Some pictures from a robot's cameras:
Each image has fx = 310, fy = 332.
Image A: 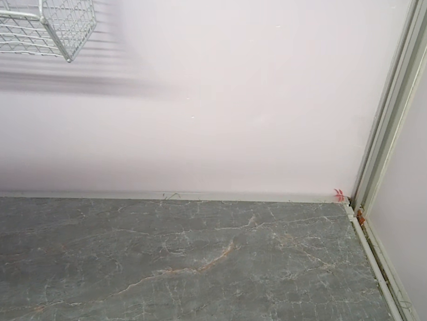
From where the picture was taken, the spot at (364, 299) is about 41 centimetres away.
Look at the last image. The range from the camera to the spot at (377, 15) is 43 centimetres.
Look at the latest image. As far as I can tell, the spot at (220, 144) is 55 centimetres from the camera.
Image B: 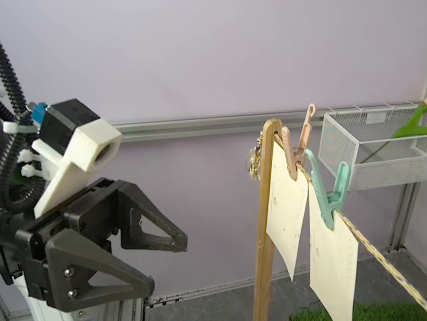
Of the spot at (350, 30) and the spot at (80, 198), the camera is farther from the spot at (350, 30).
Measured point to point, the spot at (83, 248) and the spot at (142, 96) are 42 centimetres apart.
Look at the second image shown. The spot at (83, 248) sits 23 centimetres from the camera.
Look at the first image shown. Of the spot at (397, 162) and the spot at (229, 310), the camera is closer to the spot at (229, 310).
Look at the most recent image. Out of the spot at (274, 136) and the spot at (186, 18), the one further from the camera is the spot at (186, 18).
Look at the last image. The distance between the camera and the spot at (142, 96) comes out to 62 centimetres.
